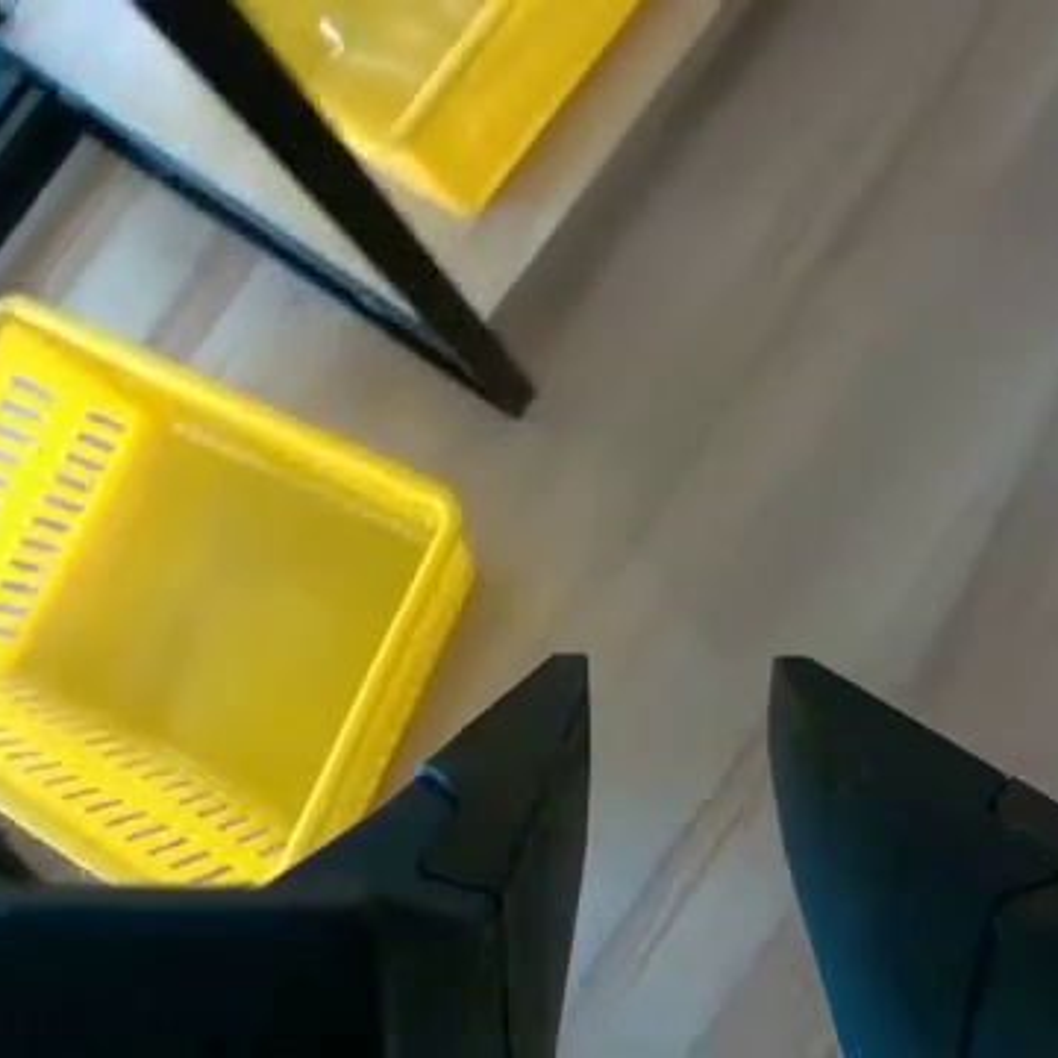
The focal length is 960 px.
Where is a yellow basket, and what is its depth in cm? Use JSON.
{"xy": [142, 612], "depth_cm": 29.0}
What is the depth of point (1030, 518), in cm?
23.9
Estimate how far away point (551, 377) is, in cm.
27.6
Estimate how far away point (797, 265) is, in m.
0.27
